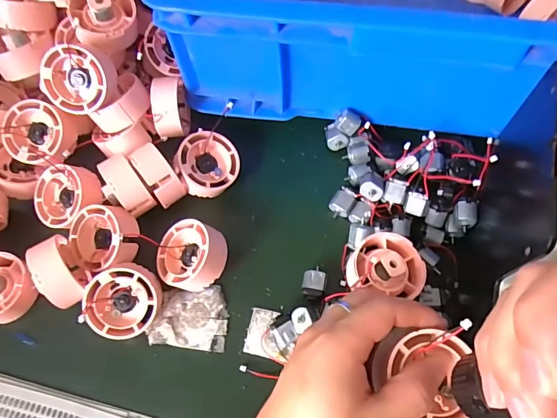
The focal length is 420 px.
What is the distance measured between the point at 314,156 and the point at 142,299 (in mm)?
198

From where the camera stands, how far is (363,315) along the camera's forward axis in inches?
9.36

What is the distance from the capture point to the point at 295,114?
38.8 centimetres

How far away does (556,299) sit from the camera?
0.119m

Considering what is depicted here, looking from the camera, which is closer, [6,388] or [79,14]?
[6,388]

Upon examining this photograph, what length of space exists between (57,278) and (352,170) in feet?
0.839

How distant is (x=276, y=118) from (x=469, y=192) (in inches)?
7.06

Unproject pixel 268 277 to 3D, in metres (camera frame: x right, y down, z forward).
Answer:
(-0.009, 0.058, 0.357)

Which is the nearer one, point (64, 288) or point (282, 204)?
point (64, 288)

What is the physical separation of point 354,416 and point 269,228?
0.193 metres

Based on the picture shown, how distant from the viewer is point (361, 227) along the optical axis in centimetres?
34.8

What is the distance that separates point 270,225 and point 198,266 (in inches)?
3.29

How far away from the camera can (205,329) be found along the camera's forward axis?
339 millimetres

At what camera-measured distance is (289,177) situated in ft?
1.299

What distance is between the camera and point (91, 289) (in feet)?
1.051

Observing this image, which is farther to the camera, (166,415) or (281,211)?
(281,211)

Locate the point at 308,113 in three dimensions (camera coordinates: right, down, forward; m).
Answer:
(0.028, -0.089, 0.388)

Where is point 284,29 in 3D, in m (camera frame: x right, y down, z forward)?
(0.004, -0.128, 0.299)

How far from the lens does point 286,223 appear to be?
378 mm

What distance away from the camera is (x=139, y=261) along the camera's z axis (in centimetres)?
35.3

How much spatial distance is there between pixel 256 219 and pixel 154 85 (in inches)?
5.96
